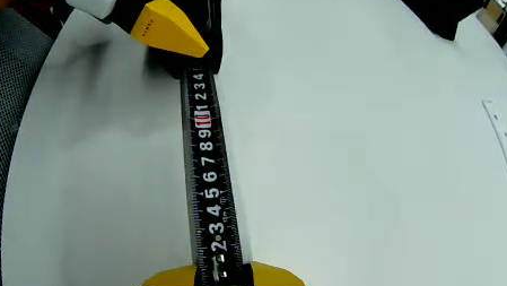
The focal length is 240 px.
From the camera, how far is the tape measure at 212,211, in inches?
4.6
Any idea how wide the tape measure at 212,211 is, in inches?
0.9
